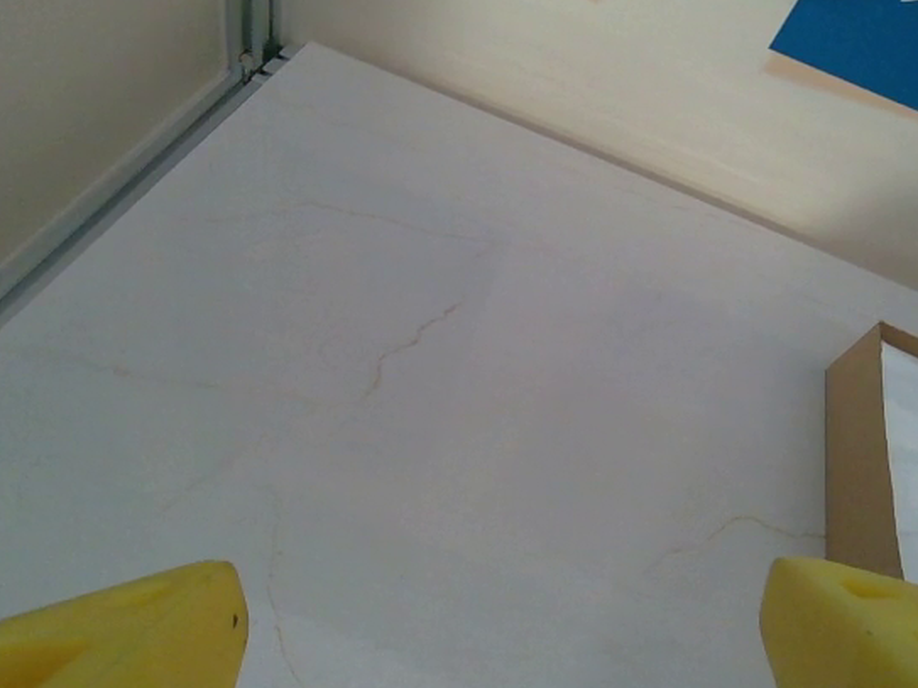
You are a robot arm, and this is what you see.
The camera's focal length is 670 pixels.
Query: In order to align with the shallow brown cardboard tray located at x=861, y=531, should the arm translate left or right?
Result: right
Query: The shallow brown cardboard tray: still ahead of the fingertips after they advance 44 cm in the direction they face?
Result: no
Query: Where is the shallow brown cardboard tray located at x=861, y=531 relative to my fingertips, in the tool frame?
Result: right: 19.9 cm, down: 17.7 cm, forward: 21.4 cm
